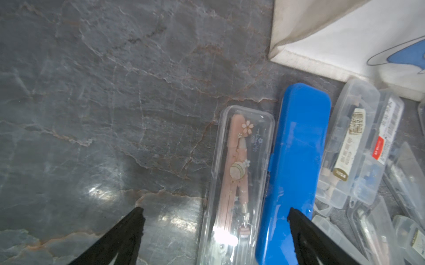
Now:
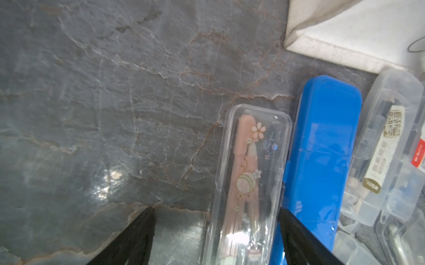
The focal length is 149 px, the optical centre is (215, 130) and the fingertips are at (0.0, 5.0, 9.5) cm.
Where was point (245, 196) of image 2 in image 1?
[236, 181]
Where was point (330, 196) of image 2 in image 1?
[307, 184]
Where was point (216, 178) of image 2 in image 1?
[212, 168]
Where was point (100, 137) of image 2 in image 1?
[112, 132]
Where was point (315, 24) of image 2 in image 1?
[291, 42]
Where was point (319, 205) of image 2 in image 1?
[298, 191]
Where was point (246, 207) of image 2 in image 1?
[237, 191]
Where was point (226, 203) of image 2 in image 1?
[221, 188]
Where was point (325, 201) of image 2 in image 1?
[303, 188]
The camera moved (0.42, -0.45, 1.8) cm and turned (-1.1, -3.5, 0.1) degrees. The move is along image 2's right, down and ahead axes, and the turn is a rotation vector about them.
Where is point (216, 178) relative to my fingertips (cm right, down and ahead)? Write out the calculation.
In image 1: (212, 168)
Lens distortion: small
With the camera's turn undone = (212, 168) rotated by (1.1, 3.5, -0.1) degrees = (221, 165)
Shift in y = 165 - 178 = -13 px
Pixels from centre = 165 - 130 = 35 px
Depth = (focal length × move down - pixels from centre × move ahead) / shift = (149 × (-0.45) - 35 × 1.8) / (-13) = (-67.05 - 63) / (-13) = -130.05 / (-13) = 10.0 cm
Right of the camera ≈ 0.0 cm
Down from the camera ≈ 3.0 cm
From the fingertips = (right, down, depth) - fingertips = (0.0, 3.0, 10.0) - (0.0, 5.0, 9.5) = (0.0, -2.0, 0.5) cm
Between the fingers? maybe
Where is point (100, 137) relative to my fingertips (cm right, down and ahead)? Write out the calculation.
In image 1: (112, 132)
Lens distortion: small
With the camera's turn undone = (112, 132) rotated by (1.1, 3.5, -0.1) degrees = (125, 129)
Shift in x = 125 - 100 = 25 px
Pixels from centre = 125 - 215 = -90 px
Depth = (focal length × move right - pixels from centre × move ahead) / shift = (149 × 0.42 - (-90) × 1.8) / 25 = (62.58 - (-162)) / 25 = 224.58 / 25 = 9.0 cm
Right of the camera = (x - centre x) × depth / focal length = (100 - 215) × 9.0 / 149 = -6.9 cm
Down from the camera = (y - centre y) × depth / focal length = (137 - 130) × 9.0 / 149 = 0.4 cm
From the fingertips = (right, down, depth) - fingertips = (-6.9, 0.4, 9.0) - (0.0, 5.0, 9.5) = (-6.9, -4.6, -0.5) cm
Between the fingers? no
